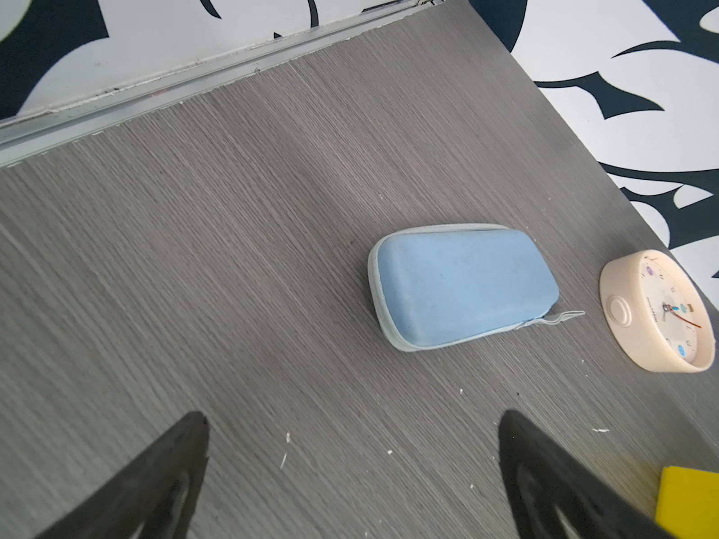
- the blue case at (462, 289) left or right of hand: right
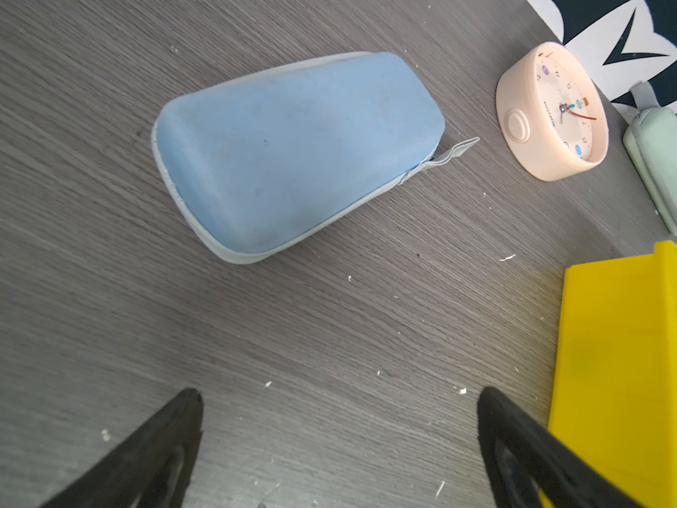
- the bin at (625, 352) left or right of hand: right
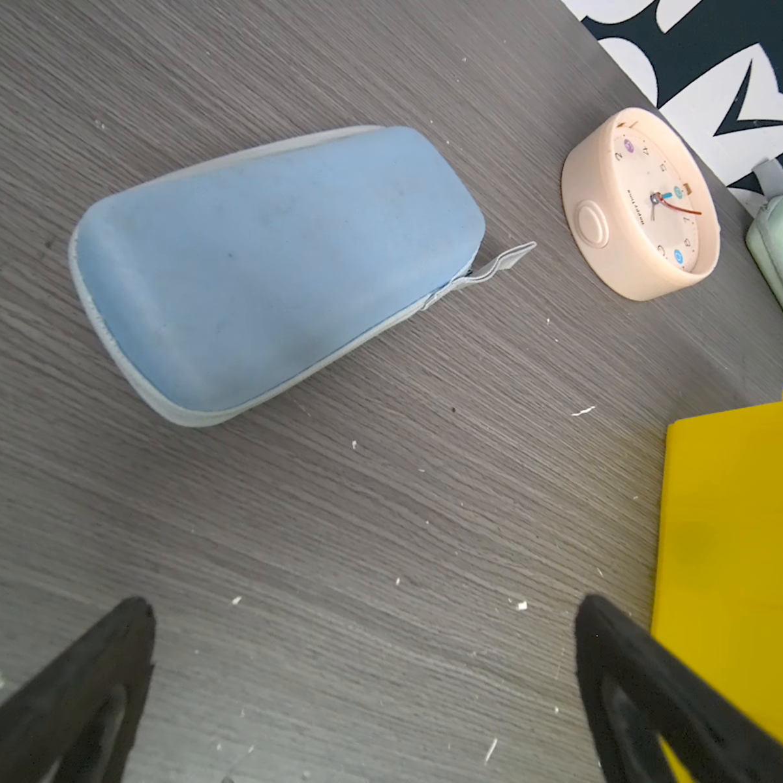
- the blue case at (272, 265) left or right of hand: left
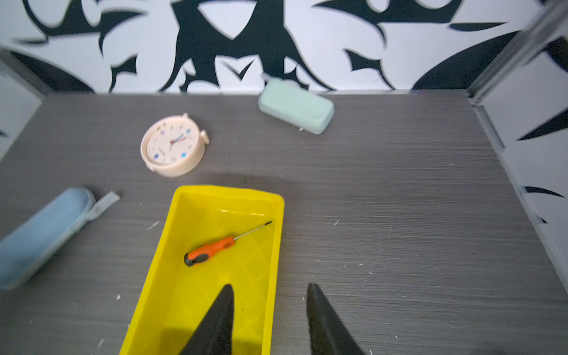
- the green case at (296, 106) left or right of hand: right
